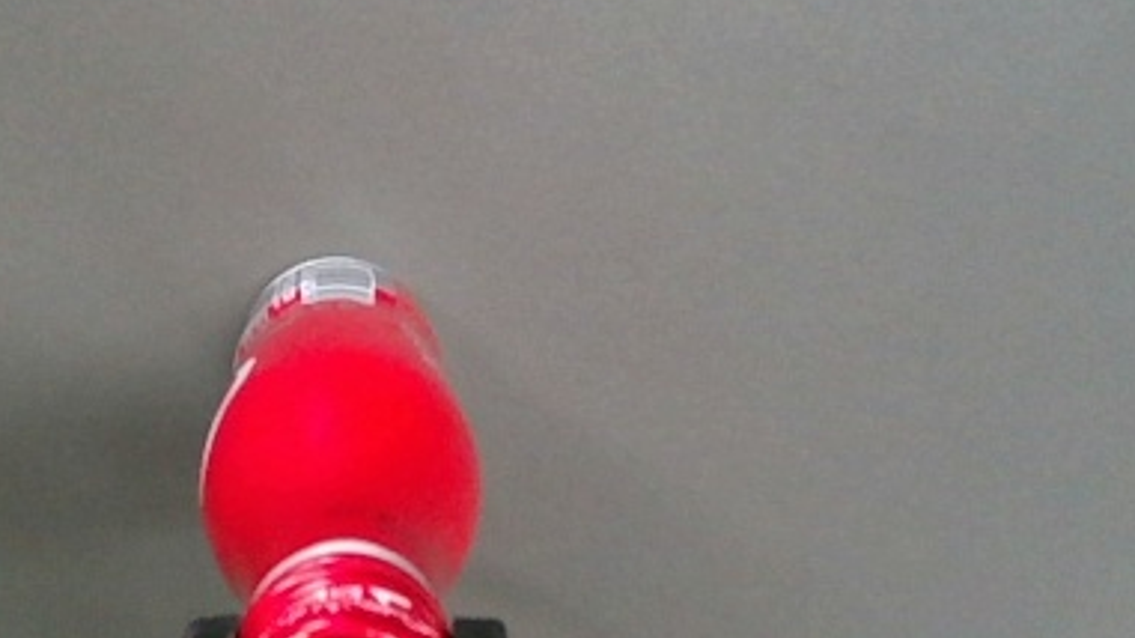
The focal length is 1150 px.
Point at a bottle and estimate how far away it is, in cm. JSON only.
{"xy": [341, 487], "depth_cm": 16.8}
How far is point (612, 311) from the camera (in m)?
0.314
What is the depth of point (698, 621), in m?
0.333
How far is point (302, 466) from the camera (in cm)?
17.1
